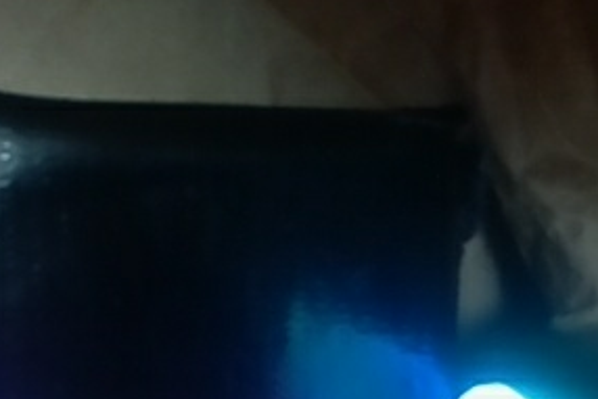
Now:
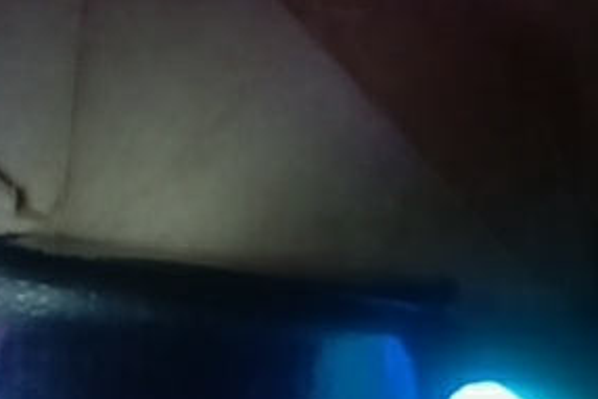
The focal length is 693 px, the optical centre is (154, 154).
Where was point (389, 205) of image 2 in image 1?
[261, 73]
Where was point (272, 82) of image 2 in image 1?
out of view
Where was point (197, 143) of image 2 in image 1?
[56, 30]
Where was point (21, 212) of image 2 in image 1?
out of view
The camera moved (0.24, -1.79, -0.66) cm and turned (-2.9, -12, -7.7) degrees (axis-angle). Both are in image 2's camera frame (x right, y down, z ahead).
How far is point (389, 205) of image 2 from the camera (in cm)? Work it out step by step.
Same point in image 1: (261, 73)
Lens distortion: small
Without the rotation = (261, 73) rotated by (2.9, 12, 7.7) degrees = (431, 58)
Shift in y = 58 - 205 = -147 px
Pixels from centre = 58 - 154 = -96 px
Depth = (focal length * move down - pixels from centre * move ahead) / shift = (693 * (-1.79) - (-96) * (-0.66)) / (-147) = (-1240.47 - 63.36) / (-147) = -1303.83 / (-147) = 8.9 cm
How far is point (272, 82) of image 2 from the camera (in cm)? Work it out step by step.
Same point in image 1: out of view, so can't triangulate
Depth: about 8.9 cm
